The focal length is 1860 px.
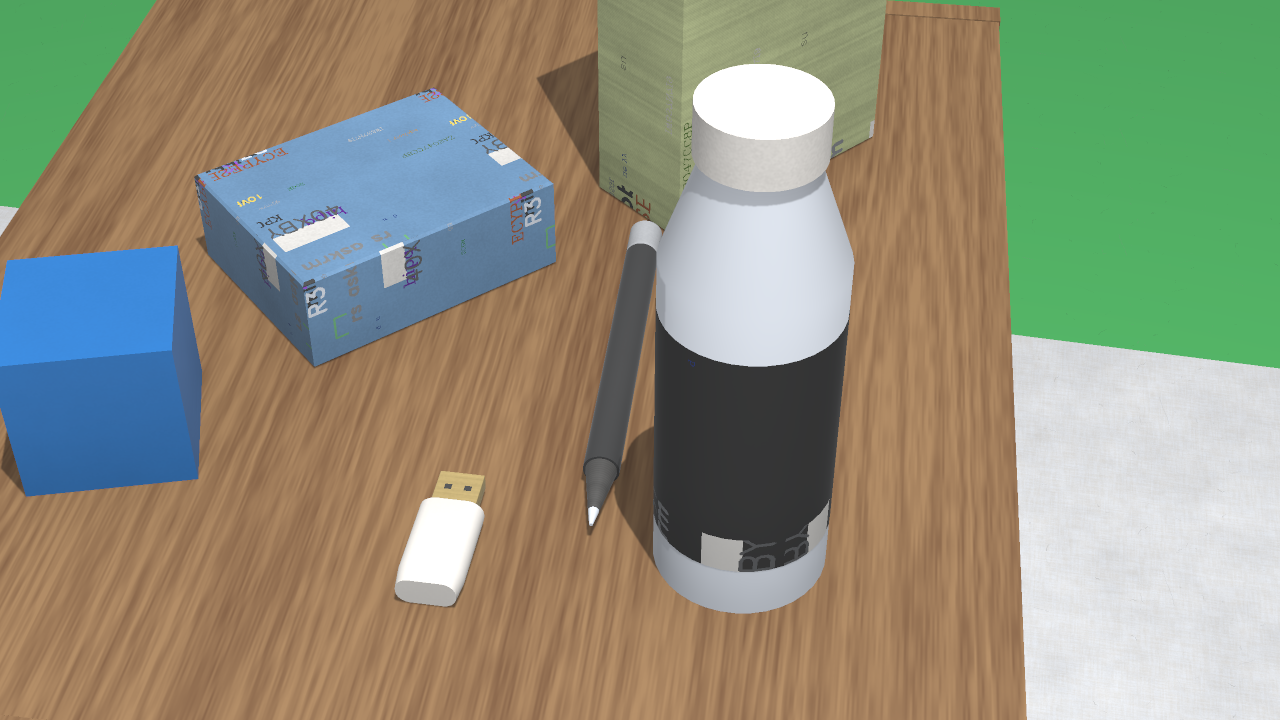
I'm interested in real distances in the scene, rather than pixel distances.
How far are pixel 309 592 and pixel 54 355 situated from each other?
0.287 ft

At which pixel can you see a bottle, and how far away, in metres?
(750, 345), 0.406 metres

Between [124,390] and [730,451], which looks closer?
[730,451]

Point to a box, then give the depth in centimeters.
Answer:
(376,223), 53.5 centimeters

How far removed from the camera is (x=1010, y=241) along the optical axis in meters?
2.888

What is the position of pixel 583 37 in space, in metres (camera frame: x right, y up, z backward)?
(-0.021, 0.117, -0.676)

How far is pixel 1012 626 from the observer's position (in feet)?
1.504

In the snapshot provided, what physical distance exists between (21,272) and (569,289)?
0.520 feet

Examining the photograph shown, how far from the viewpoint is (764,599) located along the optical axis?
459 millimetres

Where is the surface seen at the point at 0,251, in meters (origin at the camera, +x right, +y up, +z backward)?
(-0.198, 0.034, -0.575)

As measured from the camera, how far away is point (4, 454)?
50.4 cm

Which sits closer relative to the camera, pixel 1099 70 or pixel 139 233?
pixel 139 233

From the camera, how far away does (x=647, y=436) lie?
51.1cm

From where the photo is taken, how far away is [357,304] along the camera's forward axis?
52.9cm

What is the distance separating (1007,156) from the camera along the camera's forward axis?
3070 millimetres

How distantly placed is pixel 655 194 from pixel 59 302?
187 millimetres

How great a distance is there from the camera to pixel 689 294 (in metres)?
0.405

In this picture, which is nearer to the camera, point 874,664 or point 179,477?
point 874,664

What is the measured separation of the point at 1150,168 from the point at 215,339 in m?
2.698
